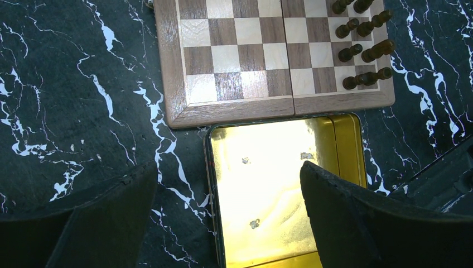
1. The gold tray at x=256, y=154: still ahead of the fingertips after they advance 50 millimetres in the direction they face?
yes
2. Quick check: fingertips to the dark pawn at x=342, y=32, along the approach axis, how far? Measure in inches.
7.8
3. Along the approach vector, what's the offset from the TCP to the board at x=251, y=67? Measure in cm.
15.1
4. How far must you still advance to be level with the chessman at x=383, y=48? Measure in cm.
16.8
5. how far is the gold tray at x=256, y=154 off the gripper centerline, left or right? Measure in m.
0.032 right
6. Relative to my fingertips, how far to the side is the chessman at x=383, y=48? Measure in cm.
17.4 right
